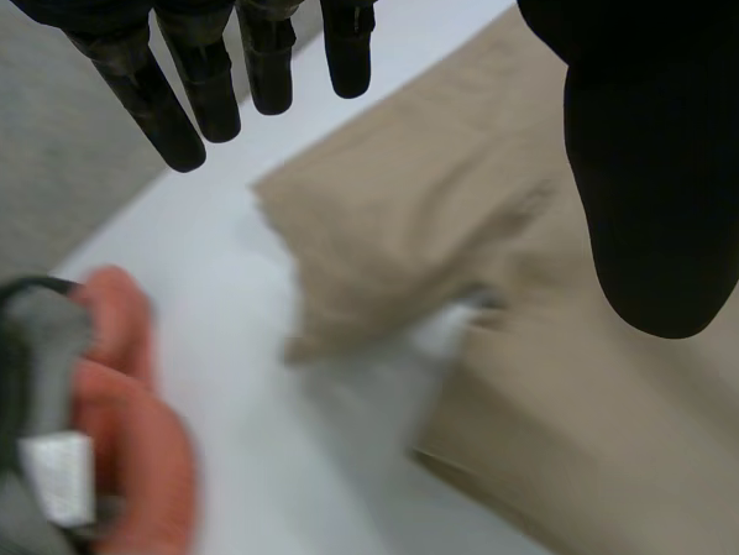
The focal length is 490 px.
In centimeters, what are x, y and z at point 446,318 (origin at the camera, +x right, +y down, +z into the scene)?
(4.5, 2.4, 28.3)

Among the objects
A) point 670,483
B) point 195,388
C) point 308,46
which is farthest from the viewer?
point 308,46

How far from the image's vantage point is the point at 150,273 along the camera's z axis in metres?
0.466

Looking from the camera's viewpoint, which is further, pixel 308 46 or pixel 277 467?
pixel 308 46

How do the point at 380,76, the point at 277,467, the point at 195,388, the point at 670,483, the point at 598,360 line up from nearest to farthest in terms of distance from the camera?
1. the point at 670,483
2. the point at 598,360
3. the point at 277,467
4. the point at 195,388
5. the point at 380,76

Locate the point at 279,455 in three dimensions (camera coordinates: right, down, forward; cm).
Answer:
(-5.1, 10.1, 27.2)

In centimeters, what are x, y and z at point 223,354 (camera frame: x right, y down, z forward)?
(-10.5, 5.5, 34.6)

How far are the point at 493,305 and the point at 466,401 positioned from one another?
58mm

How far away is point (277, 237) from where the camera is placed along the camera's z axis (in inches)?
16.11

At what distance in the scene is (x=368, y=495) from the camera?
0.778 ft

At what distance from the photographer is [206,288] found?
0.407 m

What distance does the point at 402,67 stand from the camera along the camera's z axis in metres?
0.508

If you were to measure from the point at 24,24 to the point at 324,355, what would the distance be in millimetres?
475

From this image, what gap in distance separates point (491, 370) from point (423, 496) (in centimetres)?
6.8

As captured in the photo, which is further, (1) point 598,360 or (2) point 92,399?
(2) point 92,399

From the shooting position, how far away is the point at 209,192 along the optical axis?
1.709 ft

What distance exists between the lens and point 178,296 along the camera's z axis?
419 mm

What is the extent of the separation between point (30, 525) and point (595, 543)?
277 millimetres

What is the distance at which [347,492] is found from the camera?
24.3 centimetres

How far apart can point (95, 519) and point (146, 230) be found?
1.085ft

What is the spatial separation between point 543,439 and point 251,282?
0.829 ft

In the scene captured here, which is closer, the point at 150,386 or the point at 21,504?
the point at 21,504

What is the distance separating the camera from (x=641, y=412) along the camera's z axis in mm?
204
